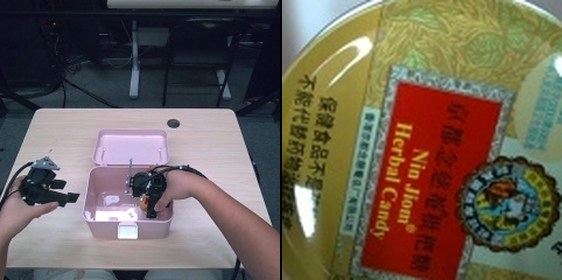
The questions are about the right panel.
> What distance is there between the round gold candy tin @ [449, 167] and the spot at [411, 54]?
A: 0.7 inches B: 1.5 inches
A
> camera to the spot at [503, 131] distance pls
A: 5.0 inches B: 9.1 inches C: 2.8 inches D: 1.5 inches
C
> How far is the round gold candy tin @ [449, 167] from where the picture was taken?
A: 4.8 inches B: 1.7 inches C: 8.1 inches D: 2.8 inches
D
